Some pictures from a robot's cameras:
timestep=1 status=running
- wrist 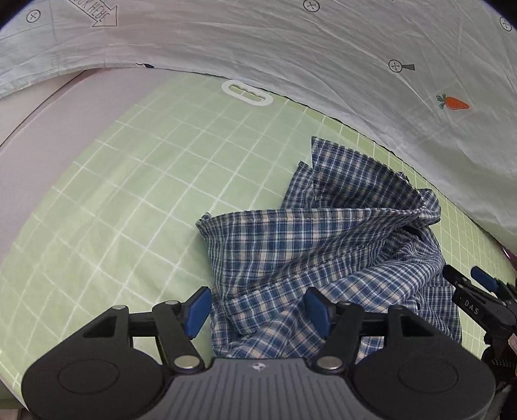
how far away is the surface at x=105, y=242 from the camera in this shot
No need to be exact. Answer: 21 centimeters.
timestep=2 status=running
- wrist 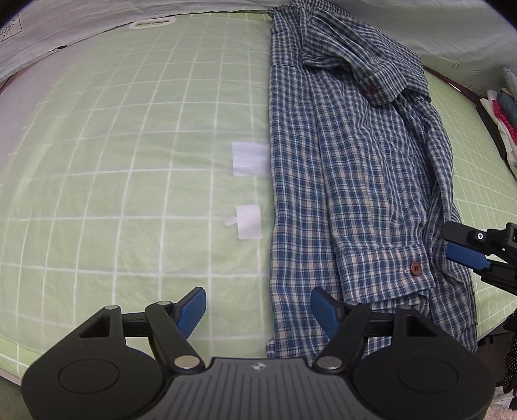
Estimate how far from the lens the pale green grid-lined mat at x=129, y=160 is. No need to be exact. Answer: 20 centimeters.
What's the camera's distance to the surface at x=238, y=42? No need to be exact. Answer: 30 centimeters.
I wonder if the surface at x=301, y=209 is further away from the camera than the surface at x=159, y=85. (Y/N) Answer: N.
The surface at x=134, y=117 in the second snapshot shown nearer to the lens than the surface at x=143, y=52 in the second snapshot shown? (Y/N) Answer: Y.
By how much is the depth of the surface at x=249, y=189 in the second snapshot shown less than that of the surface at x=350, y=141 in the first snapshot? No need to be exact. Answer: 19 centimeters.
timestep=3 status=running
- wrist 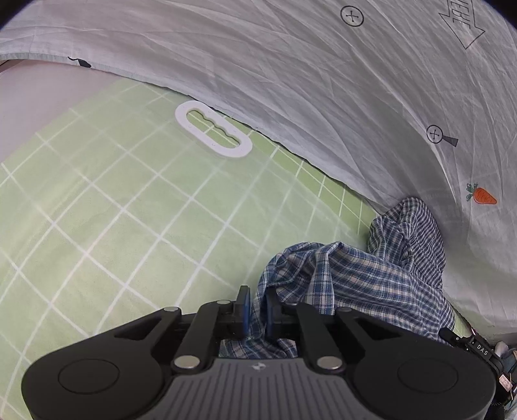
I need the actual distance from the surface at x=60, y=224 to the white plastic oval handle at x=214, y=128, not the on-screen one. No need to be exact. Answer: 18 centimeters.
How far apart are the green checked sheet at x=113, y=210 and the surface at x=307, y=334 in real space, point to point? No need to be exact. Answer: 16 centimeters.
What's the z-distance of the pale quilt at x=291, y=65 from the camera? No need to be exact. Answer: 24 centimeters.
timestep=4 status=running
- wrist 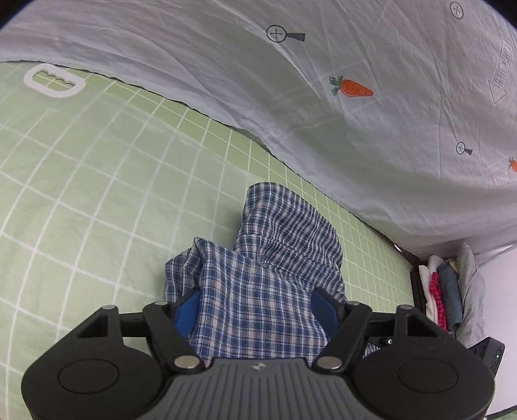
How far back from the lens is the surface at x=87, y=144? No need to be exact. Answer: 18 centimeters.
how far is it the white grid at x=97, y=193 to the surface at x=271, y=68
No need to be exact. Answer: 28 centimeters.
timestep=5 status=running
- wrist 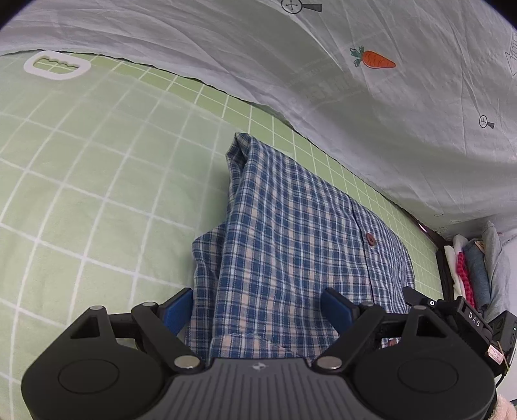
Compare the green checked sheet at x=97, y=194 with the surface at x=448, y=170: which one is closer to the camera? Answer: The green checked sheet at x=97, y=194.
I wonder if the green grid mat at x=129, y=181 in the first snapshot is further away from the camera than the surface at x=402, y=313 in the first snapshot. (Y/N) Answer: Y.
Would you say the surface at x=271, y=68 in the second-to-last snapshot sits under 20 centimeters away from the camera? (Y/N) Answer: N.
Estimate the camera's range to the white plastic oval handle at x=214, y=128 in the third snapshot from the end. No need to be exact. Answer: 25 centimeters.
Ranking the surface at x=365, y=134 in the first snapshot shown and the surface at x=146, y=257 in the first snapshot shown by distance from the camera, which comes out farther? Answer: The surface at x=365, y=134 in the first snapshot shown.
